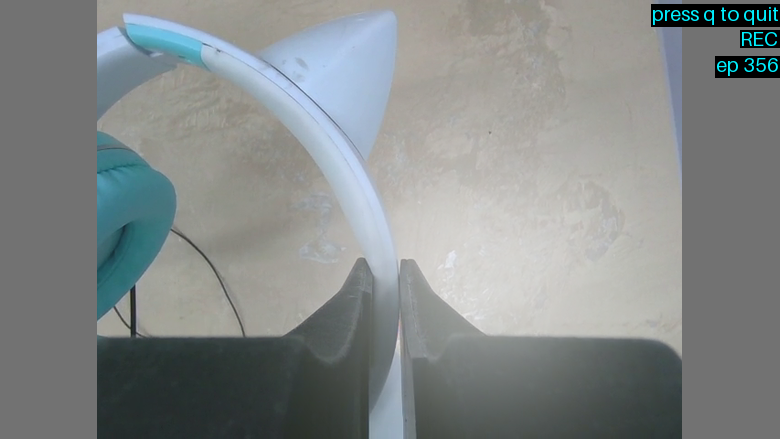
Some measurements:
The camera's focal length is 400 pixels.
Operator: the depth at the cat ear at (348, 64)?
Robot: 12.7 centimetres
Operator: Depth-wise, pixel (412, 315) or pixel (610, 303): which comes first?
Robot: pixel (412, 315)
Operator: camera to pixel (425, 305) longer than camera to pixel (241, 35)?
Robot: no
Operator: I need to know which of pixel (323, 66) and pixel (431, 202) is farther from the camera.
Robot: pixel (431, 202)
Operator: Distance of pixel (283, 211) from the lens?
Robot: 31.5 centimetres
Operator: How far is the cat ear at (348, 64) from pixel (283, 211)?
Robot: 20.6 centimetres
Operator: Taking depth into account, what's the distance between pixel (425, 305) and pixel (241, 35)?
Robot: 28.4 centimetres
